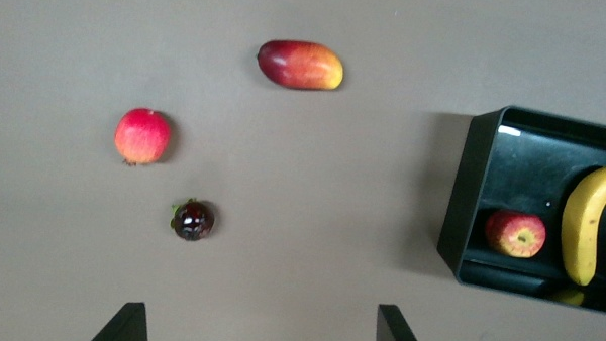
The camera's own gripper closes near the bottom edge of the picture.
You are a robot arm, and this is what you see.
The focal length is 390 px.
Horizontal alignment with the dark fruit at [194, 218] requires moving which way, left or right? I'm going with left.
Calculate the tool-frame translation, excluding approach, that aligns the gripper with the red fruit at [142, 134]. Move the gripper 7 in to the left and 3 in up.
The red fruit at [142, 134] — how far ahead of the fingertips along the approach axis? About 15 in, forward only.
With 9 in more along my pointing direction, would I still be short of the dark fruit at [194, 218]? Yes
